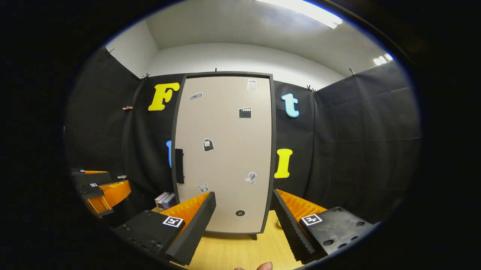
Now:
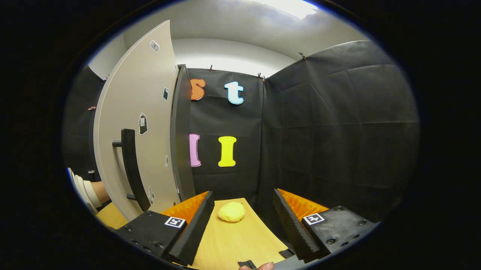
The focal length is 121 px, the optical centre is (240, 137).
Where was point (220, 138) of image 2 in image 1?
[278, 151]
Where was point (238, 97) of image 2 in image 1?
[294, 110]
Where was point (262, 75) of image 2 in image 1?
[311, 88]
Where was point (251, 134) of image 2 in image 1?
[305, 147]
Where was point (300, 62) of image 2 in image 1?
[350, 79]
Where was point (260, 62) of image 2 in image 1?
[307, 73]
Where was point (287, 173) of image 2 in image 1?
[337, 184]
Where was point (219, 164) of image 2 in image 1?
[275, 175]
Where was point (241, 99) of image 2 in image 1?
[297, 112]
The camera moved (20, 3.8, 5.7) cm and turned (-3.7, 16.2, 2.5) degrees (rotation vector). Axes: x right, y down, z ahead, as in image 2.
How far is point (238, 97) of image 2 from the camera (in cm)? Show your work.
In image 1: (294, 110)
Lens distortion: too large to triangulate
Estimated depth ≈ 101.2 cm
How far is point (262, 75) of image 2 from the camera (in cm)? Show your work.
In image 1: (311, 88)
Lens distortion: too large to triangulate
Estimated depth ≈ 117.6 cm
